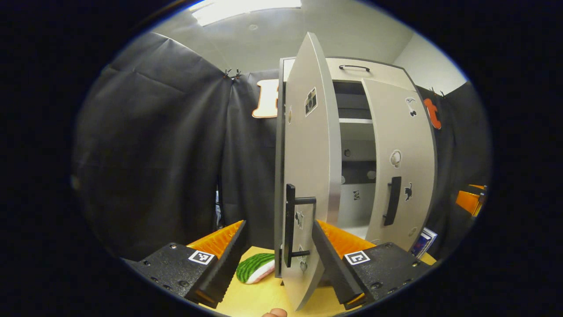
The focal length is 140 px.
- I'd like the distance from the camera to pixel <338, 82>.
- 14.9 in.
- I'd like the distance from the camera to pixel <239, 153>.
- 29.0 in.
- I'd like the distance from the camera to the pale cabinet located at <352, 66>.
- 13.9 in.
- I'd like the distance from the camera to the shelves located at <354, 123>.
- 14.6 in.
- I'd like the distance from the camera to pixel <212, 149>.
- 25.5 in.
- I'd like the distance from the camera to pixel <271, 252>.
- 26.1 in.
